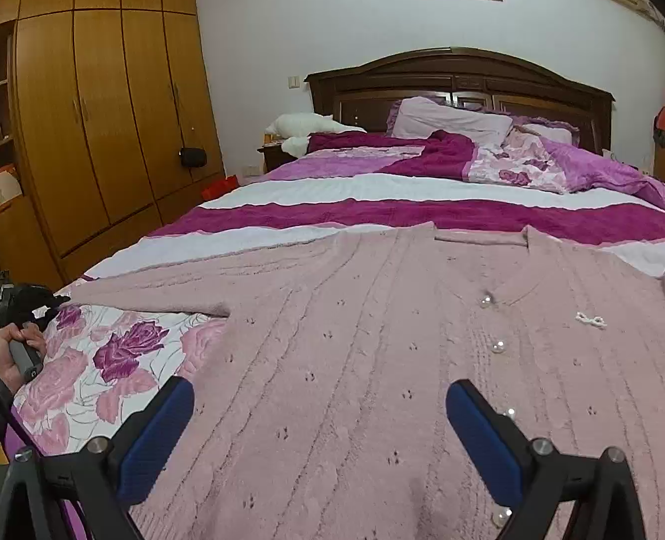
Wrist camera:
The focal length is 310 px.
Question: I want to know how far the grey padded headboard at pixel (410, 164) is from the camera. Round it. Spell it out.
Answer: no grey padded headboard visible

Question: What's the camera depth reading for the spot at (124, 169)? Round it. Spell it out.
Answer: one hundred fifty-four centimetres

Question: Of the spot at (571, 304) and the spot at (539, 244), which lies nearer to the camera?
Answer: the spot at (571, 304)

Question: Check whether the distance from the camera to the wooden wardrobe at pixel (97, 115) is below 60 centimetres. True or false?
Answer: false

